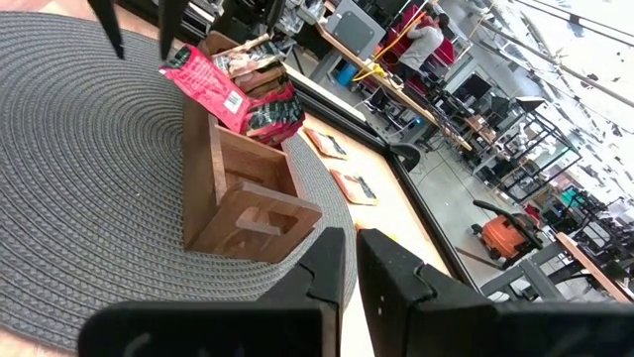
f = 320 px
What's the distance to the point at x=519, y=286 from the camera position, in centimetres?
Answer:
Roughly 231.2 cm.
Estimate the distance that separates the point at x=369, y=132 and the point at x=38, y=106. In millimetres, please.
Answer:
It comes to 523 mm.
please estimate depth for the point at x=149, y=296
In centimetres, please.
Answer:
I'd say 17.4 cm.
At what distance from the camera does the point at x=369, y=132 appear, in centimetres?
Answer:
64.5 cm or so.
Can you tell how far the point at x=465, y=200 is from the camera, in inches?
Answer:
I'd say 161.4 in.
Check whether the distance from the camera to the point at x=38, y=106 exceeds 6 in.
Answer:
Yep
